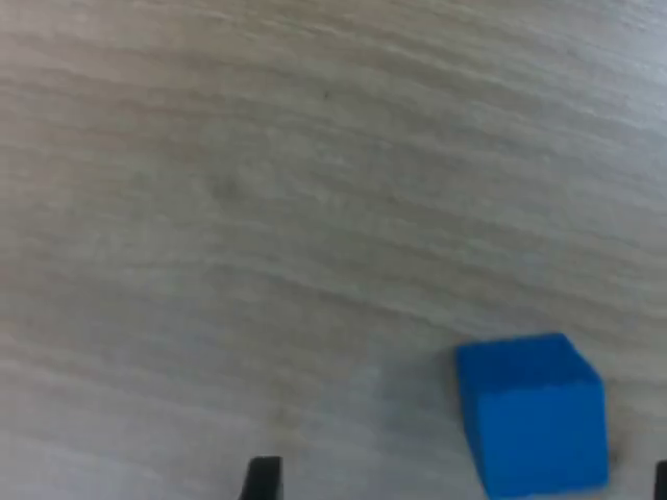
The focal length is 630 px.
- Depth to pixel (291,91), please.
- Approximately 13.5 centimeters.
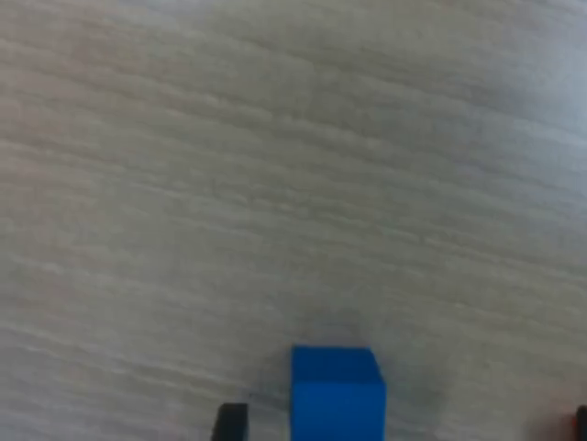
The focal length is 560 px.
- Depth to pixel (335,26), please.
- Approximately 16.1 centimeters.
